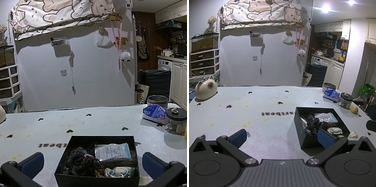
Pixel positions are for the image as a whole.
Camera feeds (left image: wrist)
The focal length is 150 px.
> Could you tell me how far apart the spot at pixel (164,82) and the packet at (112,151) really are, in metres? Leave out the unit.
1.299
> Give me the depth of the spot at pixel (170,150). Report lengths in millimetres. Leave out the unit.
438
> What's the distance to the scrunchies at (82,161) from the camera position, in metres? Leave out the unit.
0.319
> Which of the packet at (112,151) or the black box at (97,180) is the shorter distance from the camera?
black box
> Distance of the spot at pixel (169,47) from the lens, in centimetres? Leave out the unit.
305.9
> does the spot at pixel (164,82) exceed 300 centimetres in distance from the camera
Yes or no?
No.
